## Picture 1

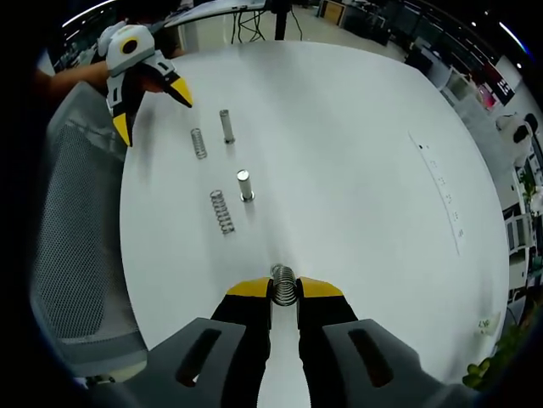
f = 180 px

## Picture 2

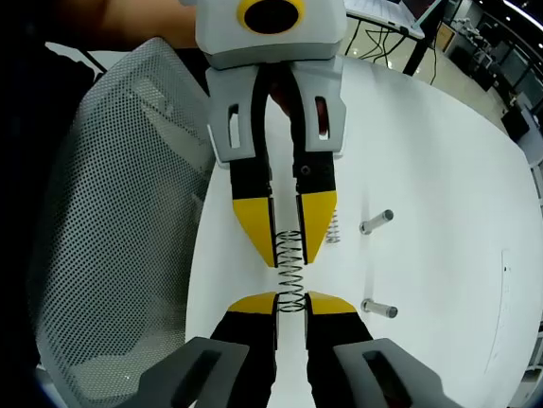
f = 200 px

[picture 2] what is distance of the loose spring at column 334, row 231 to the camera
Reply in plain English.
About 22 centimeters from the camera.
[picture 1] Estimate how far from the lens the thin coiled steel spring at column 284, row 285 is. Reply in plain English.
It's 11 centimeters away.
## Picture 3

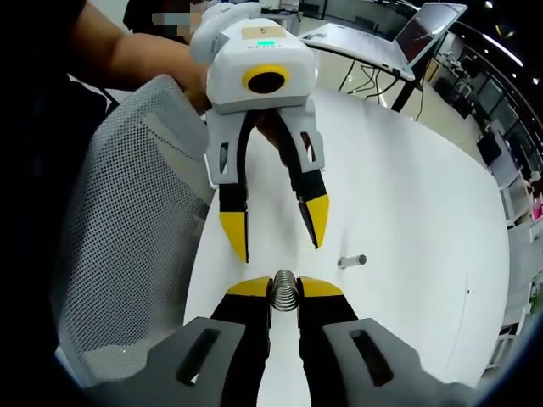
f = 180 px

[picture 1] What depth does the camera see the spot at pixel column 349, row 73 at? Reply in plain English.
It's 37 centimeters away.
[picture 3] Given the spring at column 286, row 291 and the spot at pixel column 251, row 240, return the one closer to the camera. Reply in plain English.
The spring at column 286, row 291 is closer.
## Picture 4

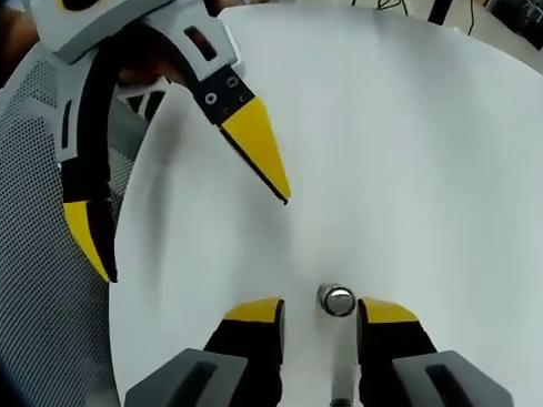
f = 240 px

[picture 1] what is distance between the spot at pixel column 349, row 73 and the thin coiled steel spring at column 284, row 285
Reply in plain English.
Around 51 centimeters, point to point.
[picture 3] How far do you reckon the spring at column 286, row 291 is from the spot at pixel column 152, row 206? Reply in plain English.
approx 18 centimeters
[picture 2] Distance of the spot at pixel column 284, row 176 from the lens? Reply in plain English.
25 centimeters.
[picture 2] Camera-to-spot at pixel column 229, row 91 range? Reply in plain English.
Approximately 10 centimeters.
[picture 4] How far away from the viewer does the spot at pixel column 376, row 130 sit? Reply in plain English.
Around 19 centimeters.
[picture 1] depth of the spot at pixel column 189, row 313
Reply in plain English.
The depth is 16 centimeters.
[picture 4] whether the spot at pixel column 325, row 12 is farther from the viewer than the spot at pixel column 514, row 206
Yes.
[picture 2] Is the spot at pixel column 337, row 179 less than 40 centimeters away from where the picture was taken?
Yes.
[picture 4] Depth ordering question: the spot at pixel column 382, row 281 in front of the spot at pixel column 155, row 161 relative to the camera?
Yes.
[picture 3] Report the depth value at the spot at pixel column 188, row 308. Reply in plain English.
19 centimeters from the camera.
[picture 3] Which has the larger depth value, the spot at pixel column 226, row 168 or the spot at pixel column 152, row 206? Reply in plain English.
Farther: the spot at pixel column 152, row 206
